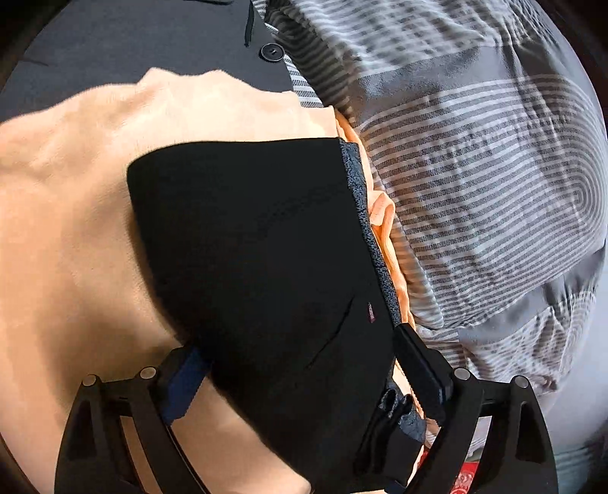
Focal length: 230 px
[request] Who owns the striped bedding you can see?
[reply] I can't tell who owns it from a photo.
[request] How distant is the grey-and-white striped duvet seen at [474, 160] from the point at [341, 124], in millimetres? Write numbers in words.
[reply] One hundred sixty-eight millimetres.
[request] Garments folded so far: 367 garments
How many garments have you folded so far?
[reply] I have folded 367 garments so far.
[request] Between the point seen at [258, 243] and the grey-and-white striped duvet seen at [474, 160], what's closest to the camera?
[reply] The point seen at [258, 243].
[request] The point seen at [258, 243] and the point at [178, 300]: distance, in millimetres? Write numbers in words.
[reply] Forty-eight millimetres.
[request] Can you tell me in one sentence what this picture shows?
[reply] A folded black piece of clothing lies on a peach-coloured cloth between my gripper's two dark fingers, with a dark buttoned garment and grey-and-white striped bedding beyond it.
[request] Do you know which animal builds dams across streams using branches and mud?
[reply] Beavers build dams across streams using branches and mud.
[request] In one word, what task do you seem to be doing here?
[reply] Folding
